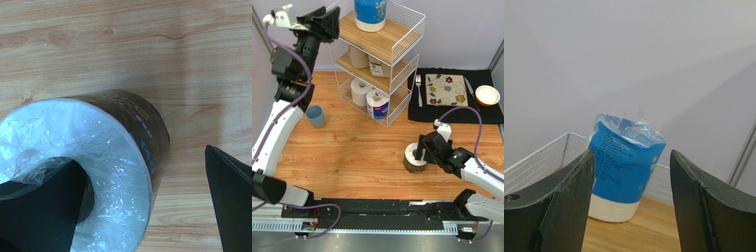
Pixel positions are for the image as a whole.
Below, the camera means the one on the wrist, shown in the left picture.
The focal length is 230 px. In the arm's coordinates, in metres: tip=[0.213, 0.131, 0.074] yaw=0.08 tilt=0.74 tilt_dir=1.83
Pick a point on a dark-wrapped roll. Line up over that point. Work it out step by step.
Dark-wrapped roll: at (63, 136)
Spot straight below the gripper: (146, 151)
Gap right in the picture ≈ -0.032 m
Gap up in the picture ≈ 0.019 m
Picture right, in the arm's axes = (cos(yaw), sin(yaw)) = (cos(0.08), sin(0.08)) = (0.997, 0.080)
Picture up, in the arm's axes = (-sin(yaw), cos(yaw)) = (-0.080, 0.997)
Move = gap right * picture right + gap up * picture up = -0.032 * (0.997, 0.080) + 0.019 * (-0.080, 0.997) = (-0.033, 0.016) m
New position = tip + move = (0.213, 0.131) + (-0.033, 0.016) = (0.180, 0.147) m
Distance to move = sqrt((-0.033)^2 + 0.016^2) = 0.037 m
Already lined up (within 0.02 m)? 0.037 >= 0.02, so no
